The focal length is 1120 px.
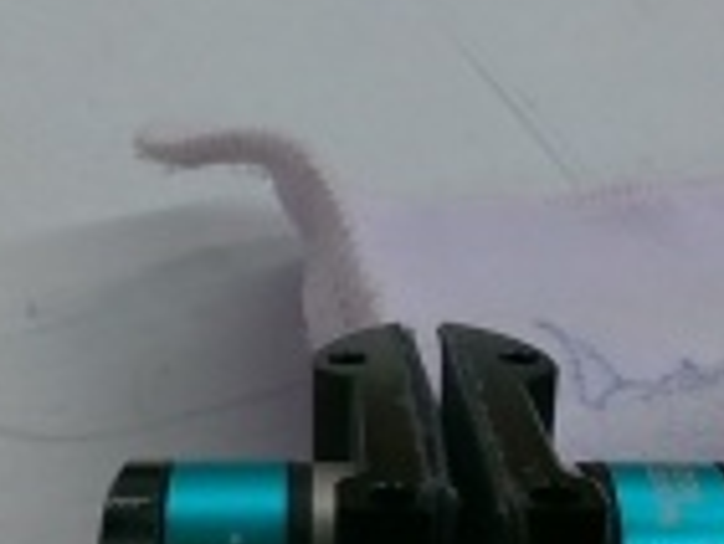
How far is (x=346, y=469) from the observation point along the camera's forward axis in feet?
0.28

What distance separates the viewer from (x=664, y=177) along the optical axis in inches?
10.17

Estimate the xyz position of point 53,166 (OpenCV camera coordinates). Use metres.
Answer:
(-0.059, -0.020, 0.212)

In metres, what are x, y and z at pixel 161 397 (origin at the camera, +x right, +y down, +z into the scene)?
(-0.033, 0.021, 0.181)

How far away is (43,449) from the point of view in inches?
6.64

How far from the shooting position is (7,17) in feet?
0.79

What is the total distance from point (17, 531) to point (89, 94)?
10.2 cm

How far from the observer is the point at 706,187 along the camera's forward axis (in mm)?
250

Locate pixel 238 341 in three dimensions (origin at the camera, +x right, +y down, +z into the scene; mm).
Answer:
(-22, 12, 194)

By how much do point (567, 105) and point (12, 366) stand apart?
14.9 centimetres

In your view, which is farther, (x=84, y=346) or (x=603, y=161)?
(x=603, y=161)

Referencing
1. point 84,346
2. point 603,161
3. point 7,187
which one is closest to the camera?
point 84,346

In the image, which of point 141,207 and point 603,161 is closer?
point 141,207

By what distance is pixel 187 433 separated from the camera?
17.8cm

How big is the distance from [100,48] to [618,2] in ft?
0.47

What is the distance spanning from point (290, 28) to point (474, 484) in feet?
0.62

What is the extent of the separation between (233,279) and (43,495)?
57mm

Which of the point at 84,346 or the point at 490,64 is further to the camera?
the point at 490,64

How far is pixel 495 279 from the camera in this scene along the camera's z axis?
0.687ft

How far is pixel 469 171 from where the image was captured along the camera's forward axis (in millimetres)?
243

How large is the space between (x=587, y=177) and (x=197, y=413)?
0.11 m

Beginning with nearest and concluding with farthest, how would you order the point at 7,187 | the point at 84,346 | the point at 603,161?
the point at 84,346
the point at 7,187
the point at 603,161

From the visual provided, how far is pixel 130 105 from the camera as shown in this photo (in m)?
0.23
